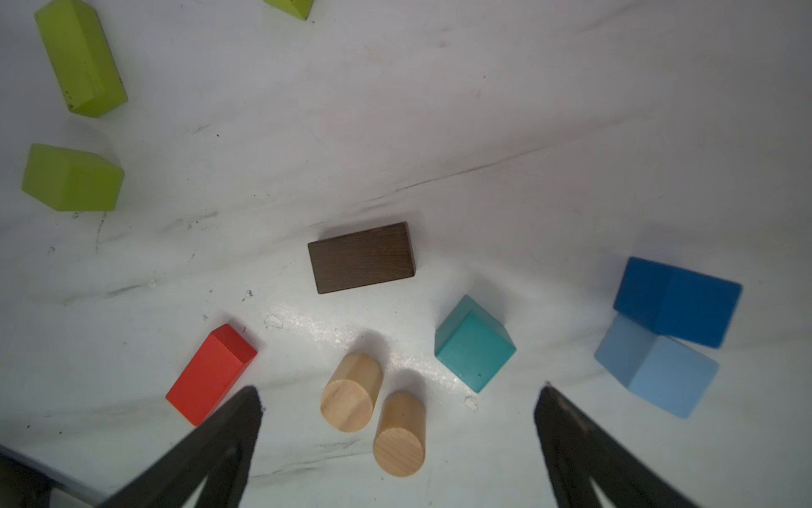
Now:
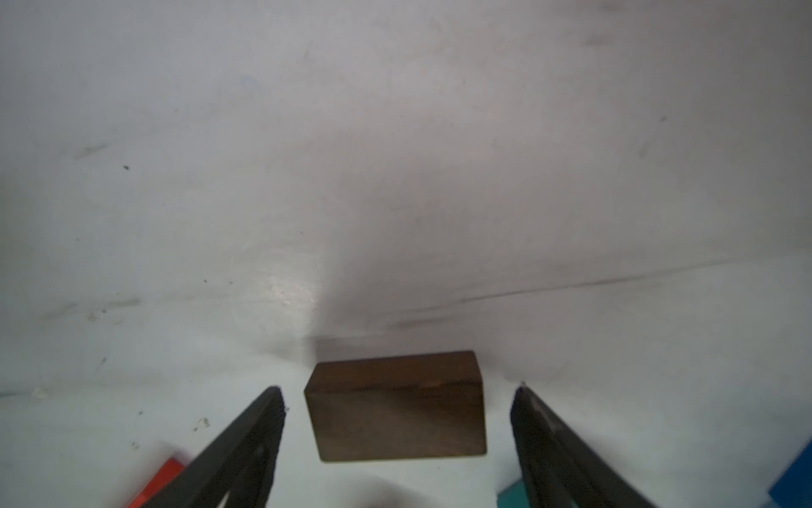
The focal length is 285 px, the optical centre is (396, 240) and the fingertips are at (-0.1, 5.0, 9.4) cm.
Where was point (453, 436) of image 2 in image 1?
[393, 263]
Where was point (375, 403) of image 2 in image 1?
[346, 245]
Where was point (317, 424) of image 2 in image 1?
[315, 265]
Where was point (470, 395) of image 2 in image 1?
[399, 233]
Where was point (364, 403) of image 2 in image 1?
[341, 247]
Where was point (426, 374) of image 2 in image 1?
[376, 228]
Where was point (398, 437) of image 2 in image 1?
[361, 268]
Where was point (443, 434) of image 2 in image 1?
[387, 263]
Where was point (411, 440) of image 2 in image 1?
[369, 270]
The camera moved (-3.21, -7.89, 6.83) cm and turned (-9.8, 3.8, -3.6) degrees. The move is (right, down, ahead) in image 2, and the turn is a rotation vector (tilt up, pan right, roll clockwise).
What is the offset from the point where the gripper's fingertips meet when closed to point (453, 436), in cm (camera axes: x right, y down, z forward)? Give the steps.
Same point in image 1: (393, 263)
Lens distortion: small
Without the rotation = (393, 263) rotated by (9.8, -3.8, 3.6) degrees = (374, 213)
Parallax in y = 213 - 436 = -223 px
Pixels from centre = 213 - 240 = -27 px
Depth = (focal length * move down - pixels from centre * move ahead) / parallax = (285 * (-7.89) - (-27) * 6.83) / (-223) = (-2248.65 - (-184.41)) / (-223) = -2064.24 / (-223) = 9.3 cm
Right of the camera ~ 1.8 cm
Down from the camera ~ 6.0 cm
Offset = (right, down, depth) - fingertips = (1.8, 6.0, 9.3) - (-0.1, 5.0, 9.4) = (1.9, 1.0, -0.1) cm
Between the fingers? yes
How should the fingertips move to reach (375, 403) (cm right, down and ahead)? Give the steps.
Same point in image 1: (346, 245)
Lens distortion: small
Without the rotation = (346, 245) rotated by (9.8, -3.8, 3.6) degrees = (327, 192)
Parallax in y = 192 - 403 = -211 px
Pixels from centre = 192 - 240 = -48 px
Depth = (focal length * move down - pixels from centre * move ahead) / parallax = (285 * (-7.89) - (-48) * 6.83) / (-211) = (-2248.65 - (-327.84)) / (-211) = -1920.81 / (-211) = 9.1 cm
Right of the camera ~ -0.7 cm
Down from the camera ~ 4.9 cm
Offset = (right, down, depth) - fingertips = (-0.7, 4.9, 9.1) - (-0.1, 5.0, 9.4) = (-0.6, -0.1, -0.3) cm
Between the fingers? yes
